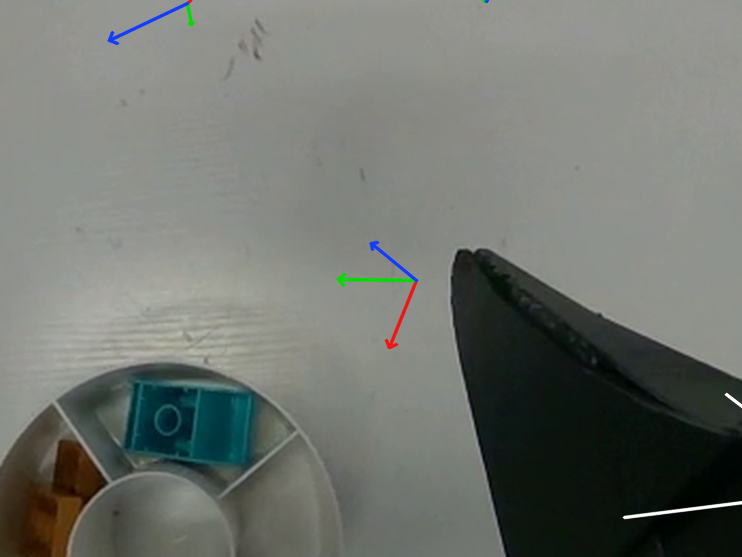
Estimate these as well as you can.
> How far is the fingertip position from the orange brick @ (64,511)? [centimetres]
23.8
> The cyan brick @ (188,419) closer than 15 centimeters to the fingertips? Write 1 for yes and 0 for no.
0
